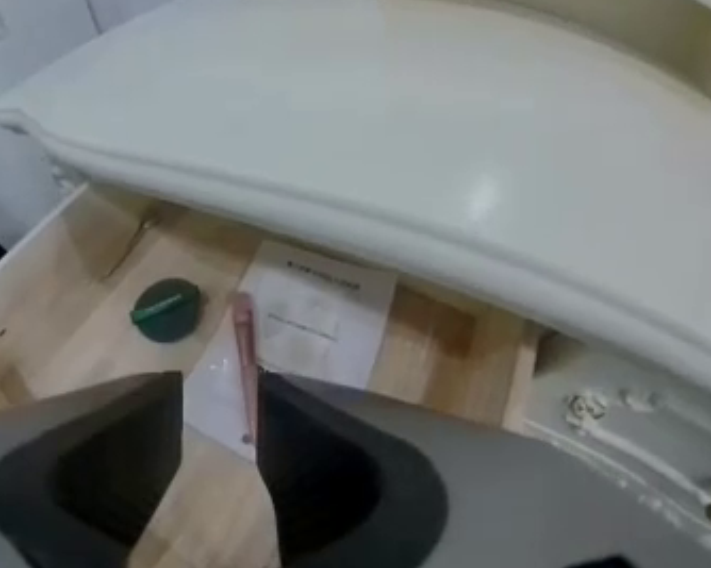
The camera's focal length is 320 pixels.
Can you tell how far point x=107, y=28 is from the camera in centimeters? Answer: From the lens, point x=107, y=28 is about 49.9 centimetres away.
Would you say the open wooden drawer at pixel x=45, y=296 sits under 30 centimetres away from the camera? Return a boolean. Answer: True
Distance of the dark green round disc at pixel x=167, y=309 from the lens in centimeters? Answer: From where the picture was taken, the dark green round disc at pixel x=167, y=309 is about 21.3 centimetres away.
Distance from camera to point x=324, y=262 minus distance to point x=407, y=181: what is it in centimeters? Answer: The camera's distance to point x=324, y=262 is greater than its distance to point x=407, y=181 by 13.1 centimetres.
